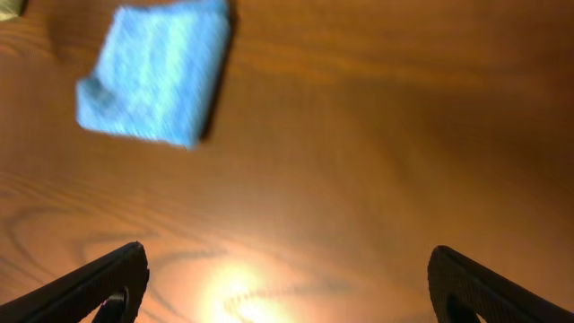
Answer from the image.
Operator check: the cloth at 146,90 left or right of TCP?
left

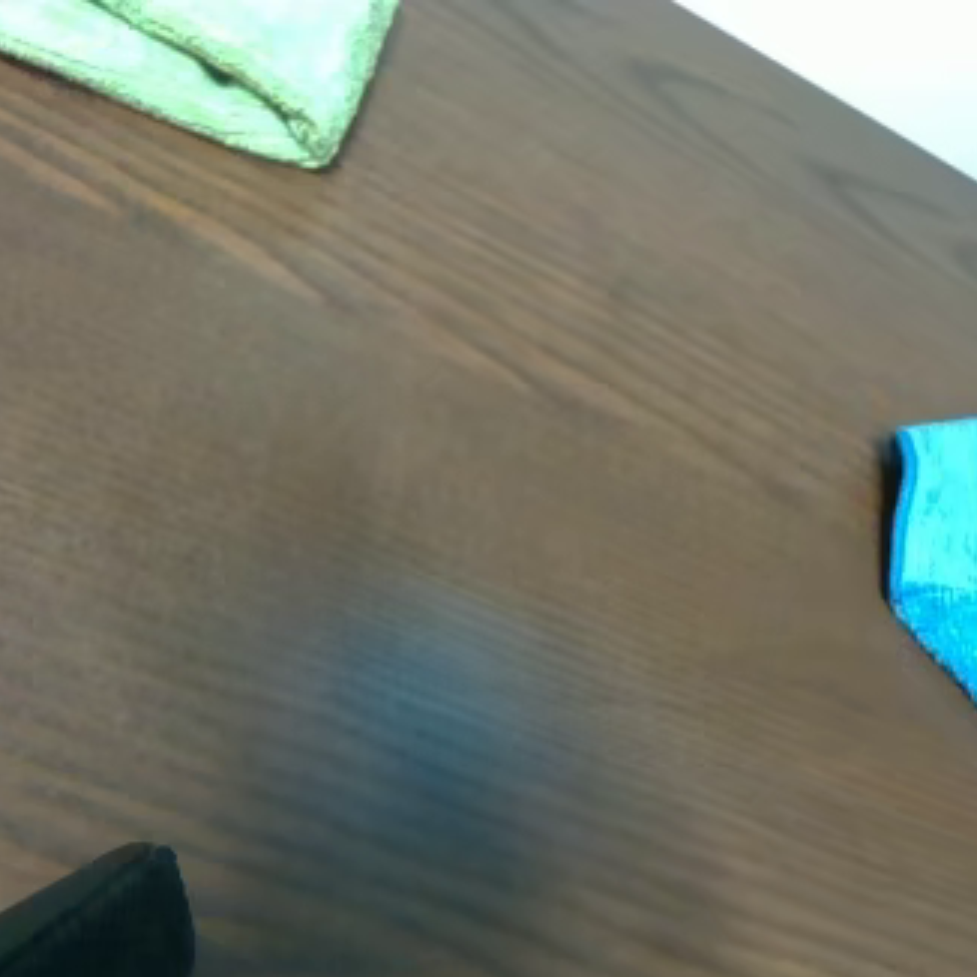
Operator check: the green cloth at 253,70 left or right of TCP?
left

